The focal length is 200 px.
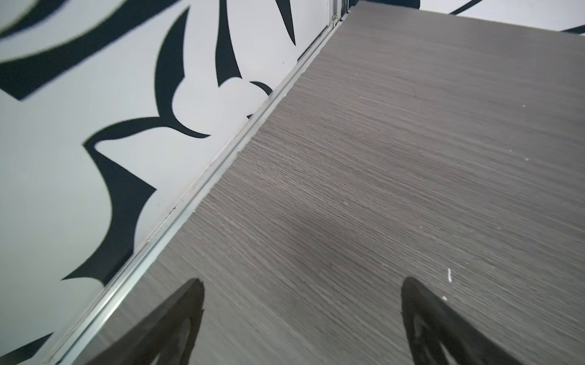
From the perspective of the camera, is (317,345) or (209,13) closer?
(317,345)

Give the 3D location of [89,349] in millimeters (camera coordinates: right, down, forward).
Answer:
(-181, 140, 180)

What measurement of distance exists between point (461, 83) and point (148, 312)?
431 mm

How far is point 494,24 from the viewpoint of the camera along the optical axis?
0.321 metres

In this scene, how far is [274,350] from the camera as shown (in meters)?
0.160

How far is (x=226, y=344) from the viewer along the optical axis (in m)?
0.165

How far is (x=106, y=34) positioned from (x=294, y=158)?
7.56 inches

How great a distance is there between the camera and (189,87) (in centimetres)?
23.7

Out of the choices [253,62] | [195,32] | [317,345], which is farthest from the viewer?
[253,62]

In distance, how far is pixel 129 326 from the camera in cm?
18.4

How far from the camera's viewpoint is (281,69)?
1.190 ft

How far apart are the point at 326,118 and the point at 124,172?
236 millimetres

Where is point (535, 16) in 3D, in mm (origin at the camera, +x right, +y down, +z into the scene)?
(368, -231, 311)

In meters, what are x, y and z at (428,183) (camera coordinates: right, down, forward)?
(0.137, 0.004, 0.210)

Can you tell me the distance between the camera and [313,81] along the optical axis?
0.310 metres

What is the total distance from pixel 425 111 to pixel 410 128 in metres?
0.033

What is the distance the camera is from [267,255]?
0.195 metres

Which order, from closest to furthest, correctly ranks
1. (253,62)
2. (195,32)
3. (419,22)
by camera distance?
(195,32), (253,62), (419,22)

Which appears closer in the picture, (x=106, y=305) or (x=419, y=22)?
(x=106, y=305)

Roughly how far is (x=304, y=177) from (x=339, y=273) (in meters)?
0.099

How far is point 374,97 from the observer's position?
27.8 centimetres

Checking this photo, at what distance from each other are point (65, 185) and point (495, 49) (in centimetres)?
53.3

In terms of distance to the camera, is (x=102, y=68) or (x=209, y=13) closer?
(x=102, y=68)
